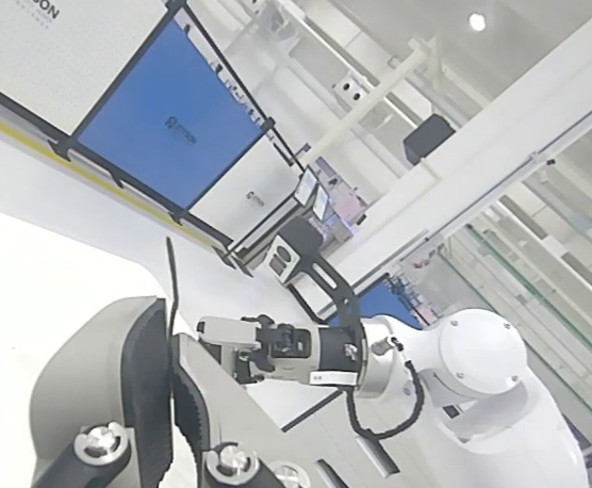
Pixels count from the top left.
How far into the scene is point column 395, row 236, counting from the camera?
389 centimeters.
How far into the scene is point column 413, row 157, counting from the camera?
416 centimeters.
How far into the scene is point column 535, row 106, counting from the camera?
369 centimeters.
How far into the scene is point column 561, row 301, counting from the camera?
524 centimeters.
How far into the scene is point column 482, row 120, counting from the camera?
381 centimeters.
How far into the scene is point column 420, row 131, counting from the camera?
417 centimeters.
